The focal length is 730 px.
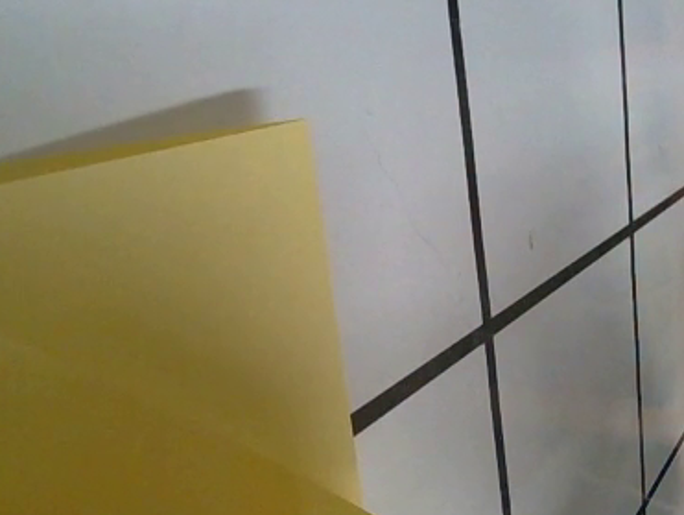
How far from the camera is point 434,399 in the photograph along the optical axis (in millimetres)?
135

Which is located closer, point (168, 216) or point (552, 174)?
point (168, 216)

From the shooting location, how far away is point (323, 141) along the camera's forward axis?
11.0cm

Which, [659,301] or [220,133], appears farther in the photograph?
[659,301]

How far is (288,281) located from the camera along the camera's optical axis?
10.0 centimetres

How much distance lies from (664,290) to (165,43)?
224mm

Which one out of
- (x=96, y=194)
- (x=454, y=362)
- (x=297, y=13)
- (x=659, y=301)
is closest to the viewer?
(x=96, y=194)

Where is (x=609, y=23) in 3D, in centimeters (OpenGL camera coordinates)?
(7.6, 6.6, -20.7)

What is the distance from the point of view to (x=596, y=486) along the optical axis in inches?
8.20

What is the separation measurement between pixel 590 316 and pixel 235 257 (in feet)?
0.45

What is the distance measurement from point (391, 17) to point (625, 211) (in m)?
0.13

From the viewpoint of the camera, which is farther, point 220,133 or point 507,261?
point 507,261

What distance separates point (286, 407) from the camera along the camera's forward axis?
3.84 inches

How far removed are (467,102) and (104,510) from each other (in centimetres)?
10.2

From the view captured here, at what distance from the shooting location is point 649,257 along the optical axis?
246 mm

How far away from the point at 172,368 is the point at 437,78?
0.08 m

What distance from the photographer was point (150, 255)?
8.2 centimetres

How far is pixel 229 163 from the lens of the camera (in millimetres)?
92

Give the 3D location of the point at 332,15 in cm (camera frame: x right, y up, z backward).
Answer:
(-0.1, 3.6, -11.2)

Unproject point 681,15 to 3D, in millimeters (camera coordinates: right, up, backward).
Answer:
(126, 90, -269)

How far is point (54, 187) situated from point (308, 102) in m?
0.04

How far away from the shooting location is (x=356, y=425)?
0.12 m

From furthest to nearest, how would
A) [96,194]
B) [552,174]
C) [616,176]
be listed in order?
[616,176], [552,174], [96,194]
